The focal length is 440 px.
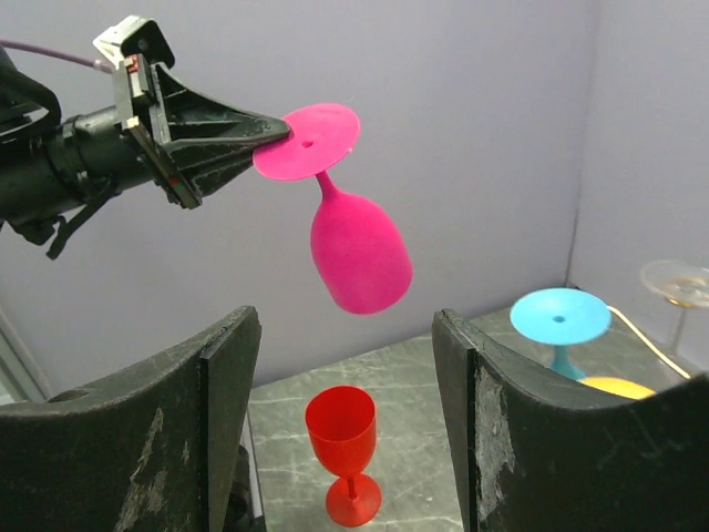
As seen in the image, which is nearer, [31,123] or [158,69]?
[31,123]

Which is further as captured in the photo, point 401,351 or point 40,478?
point 401,351

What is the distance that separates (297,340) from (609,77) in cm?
71.6

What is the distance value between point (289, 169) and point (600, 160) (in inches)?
28.75

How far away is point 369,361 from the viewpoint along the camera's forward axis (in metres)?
0.813

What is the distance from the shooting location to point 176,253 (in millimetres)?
665

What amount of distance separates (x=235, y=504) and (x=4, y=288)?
1.471 ft

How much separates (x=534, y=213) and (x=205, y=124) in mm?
724

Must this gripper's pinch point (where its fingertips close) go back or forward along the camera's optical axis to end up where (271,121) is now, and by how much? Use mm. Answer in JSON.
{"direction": "forward", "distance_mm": 154}

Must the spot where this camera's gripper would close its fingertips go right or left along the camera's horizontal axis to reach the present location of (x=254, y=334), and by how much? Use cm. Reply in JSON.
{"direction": "left", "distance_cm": 3.3}

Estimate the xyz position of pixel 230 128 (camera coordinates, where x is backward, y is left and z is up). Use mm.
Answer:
(-302, 92, 94)

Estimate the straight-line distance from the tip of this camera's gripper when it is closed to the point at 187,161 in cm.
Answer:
19.6

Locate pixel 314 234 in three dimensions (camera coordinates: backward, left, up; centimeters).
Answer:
(-35.6, 4.0, 2.3)

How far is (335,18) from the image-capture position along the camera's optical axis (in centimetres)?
60.0

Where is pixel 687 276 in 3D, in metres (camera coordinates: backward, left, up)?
(-0.361, -0.272, -0.011)

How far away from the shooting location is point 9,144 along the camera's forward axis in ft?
0.934

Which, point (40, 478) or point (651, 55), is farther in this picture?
point (651, 55)

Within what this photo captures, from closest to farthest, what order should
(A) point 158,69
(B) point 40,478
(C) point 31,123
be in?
1. (B) point 40,478
2. (C) point 31,123
3. (A) point 158,69

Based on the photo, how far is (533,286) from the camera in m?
0.949

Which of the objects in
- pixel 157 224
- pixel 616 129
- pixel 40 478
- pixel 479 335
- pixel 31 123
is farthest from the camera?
pixel 616 129

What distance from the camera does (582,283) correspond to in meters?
0.943

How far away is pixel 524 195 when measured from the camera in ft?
2.740

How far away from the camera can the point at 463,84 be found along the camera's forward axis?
2.297 ft

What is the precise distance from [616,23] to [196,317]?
2.753 ft

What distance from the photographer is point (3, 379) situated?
24.44 inches

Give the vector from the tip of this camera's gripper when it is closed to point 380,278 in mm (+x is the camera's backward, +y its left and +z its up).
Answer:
(-216, -18, 4)
